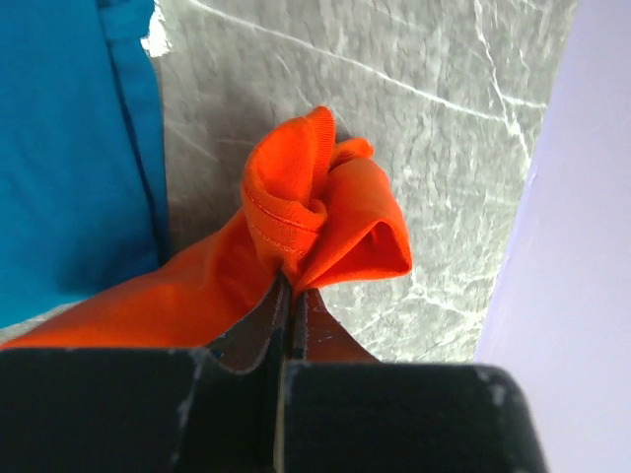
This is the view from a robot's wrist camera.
[request] How far is pixel (585, 420) from where the picture was taken?
[reply] 0.477 m
[request] How far is the orange shirt at (315, 217) from where the picture was taken?
[reply] 0.148 m
[request] How far is pixel (531, 177) from where the picture was taken?
[reply] 0.454 m
[request] How far is pixel (450, 93) from where the picture was taken?
[reply] 0.341 m
[request] How far is pixel (152, 418) from where the picture was taken?
[reply] 0.030 m
[request] How far is pixel (599, 366) from where the picture was taken?
[reply] 0.441 m
